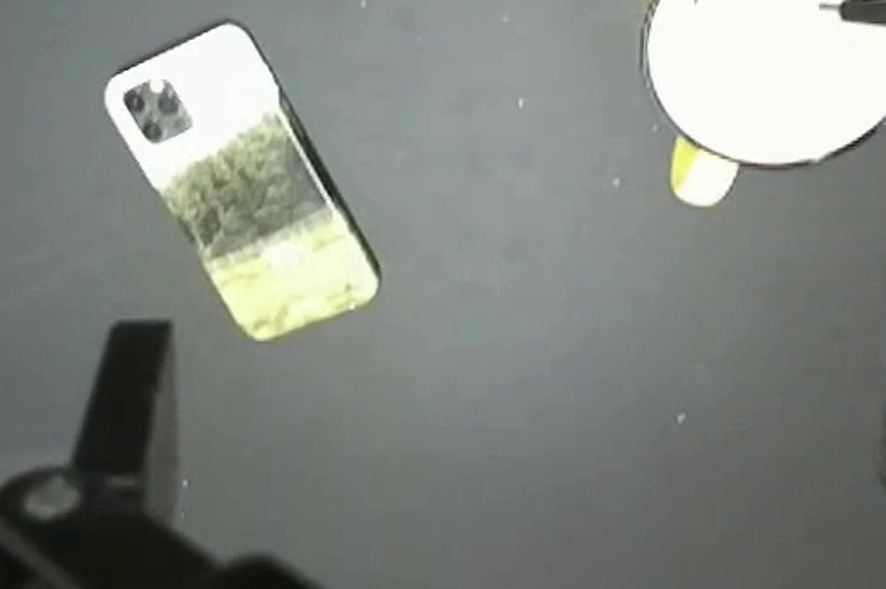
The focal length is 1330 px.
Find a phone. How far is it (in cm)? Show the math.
Location: (199, 112)
Edge pixels: (167, 50), (315, 322)
Size in the image = √((315 - 167)² + (322 - 50)²) = 310 px
Actual size ≈ 15.0 cm
Depth = focal length · actual size / size in the image = 1330 · 15.0 / 310 = 64.4 cm
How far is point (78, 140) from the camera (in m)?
0.64
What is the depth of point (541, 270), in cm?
62.4
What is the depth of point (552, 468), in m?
0.67
